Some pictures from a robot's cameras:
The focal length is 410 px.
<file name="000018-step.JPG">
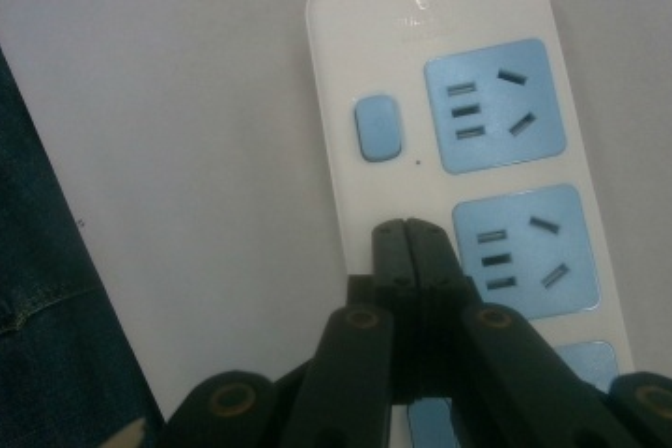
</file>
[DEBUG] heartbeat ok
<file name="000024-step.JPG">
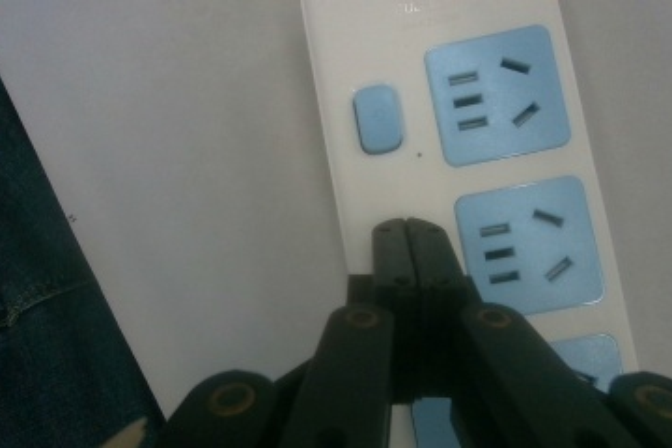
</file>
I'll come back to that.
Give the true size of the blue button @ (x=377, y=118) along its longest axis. ~18 millimetres
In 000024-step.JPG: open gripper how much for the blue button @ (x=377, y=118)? ~12 millimetres
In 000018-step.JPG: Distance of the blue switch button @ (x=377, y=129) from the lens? ~113 millimetres
